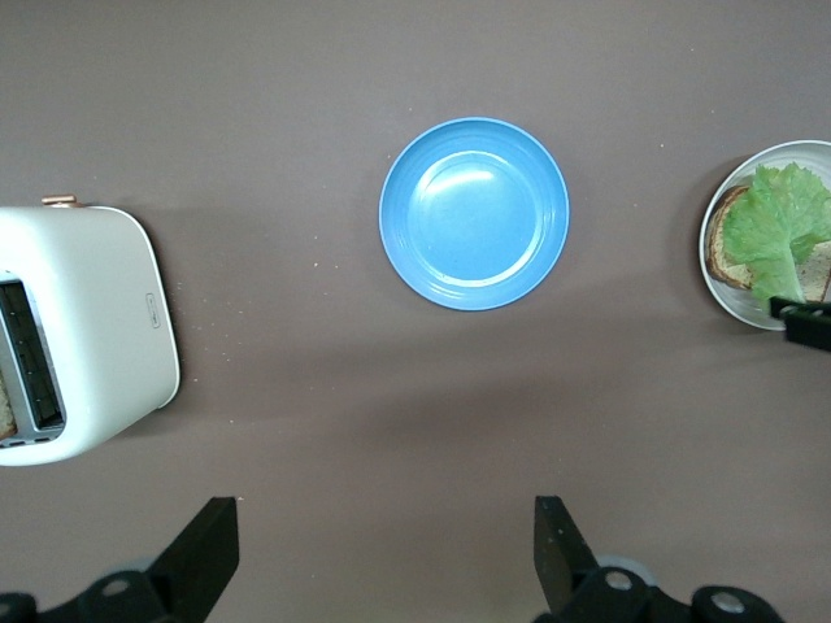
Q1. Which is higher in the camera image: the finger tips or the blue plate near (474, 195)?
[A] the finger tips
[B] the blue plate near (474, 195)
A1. [B]

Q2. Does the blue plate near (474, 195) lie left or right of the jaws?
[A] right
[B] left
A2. [A]

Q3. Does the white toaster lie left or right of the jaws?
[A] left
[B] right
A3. [A]

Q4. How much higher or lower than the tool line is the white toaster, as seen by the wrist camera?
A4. up 0.5 inches

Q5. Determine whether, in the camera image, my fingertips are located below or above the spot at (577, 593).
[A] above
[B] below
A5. [A]

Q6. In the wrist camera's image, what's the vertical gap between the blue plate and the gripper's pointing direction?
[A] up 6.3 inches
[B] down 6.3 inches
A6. [A]

